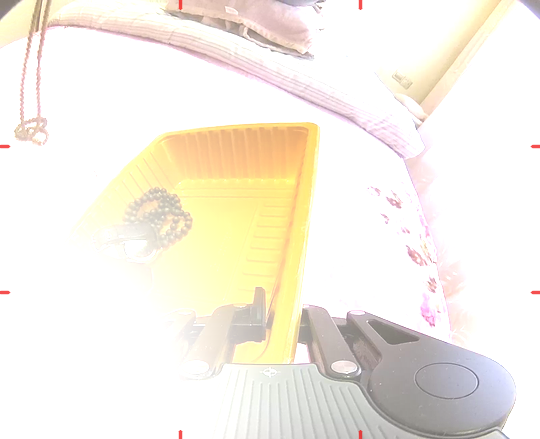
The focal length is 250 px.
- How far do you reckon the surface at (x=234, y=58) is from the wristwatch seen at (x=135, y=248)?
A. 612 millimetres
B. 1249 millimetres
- A. 612 millimetres
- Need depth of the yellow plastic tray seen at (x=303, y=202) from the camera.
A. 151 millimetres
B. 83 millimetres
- A. 151 millimetres
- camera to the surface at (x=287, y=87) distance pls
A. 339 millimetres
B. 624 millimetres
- B. 624 millimetres
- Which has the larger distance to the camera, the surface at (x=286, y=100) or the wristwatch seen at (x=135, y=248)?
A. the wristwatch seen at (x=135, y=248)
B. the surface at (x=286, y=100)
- B. the surface at (x=286, y=100)
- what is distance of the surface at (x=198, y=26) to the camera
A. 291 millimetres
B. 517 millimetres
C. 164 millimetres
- B. 517 millimetres
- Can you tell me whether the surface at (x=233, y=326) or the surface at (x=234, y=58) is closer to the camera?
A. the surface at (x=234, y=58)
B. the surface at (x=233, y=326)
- B. the surface at (x=233, y=326)
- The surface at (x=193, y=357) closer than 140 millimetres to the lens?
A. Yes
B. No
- A. Yes
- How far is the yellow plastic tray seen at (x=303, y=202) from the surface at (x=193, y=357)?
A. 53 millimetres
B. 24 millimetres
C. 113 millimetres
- C. 113 millimetres
